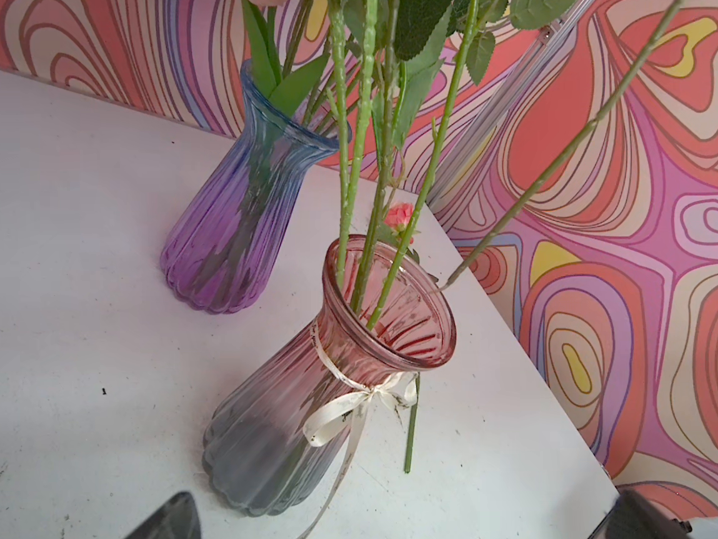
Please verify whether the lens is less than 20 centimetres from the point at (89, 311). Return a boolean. False
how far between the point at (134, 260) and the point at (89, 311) roughly 75 millimetres
